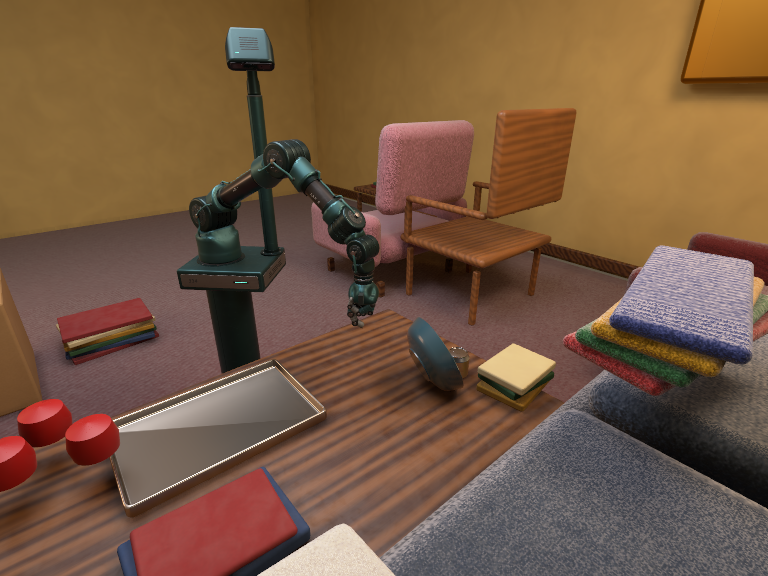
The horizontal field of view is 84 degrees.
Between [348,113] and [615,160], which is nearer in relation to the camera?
[615,160]

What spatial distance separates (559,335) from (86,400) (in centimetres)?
265.6

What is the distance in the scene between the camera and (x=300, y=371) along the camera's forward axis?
57.03 inches

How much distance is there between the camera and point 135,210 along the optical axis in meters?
5.173

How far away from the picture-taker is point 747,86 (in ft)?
8.713

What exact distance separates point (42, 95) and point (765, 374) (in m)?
5.903

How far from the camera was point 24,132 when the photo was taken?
4.306 meters

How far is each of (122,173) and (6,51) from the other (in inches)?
55.26

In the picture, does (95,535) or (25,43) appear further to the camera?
(25,43)

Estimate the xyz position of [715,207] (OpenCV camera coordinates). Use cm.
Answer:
(229.6, -55.7, 294.2)

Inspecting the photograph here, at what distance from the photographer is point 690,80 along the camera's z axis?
2.755 metres

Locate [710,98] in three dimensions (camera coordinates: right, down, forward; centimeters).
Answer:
(215.8, -125.2, 280.7)

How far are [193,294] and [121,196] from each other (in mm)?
2710

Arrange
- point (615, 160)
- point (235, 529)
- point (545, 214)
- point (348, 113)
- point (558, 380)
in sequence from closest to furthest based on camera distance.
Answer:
point (235, 529) → point (558, 380) → point (615, 160) → point (545, 214) → point (348, 113)

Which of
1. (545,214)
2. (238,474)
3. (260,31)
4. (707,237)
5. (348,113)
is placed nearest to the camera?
(238,474)

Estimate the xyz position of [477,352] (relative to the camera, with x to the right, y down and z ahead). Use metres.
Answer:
(0.551, 0.380, 2.502)

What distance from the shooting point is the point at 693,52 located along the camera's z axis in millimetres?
2703

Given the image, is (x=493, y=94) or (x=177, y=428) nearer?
(x=177, y=428)

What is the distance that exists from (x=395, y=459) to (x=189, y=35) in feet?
18.481

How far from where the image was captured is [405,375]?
1.429 m

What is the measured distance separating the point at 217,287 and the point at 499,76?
348.5cm

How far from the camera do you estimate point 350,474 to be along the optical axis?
1056 mm

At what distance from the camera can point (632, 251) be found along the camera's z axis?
3432 mm
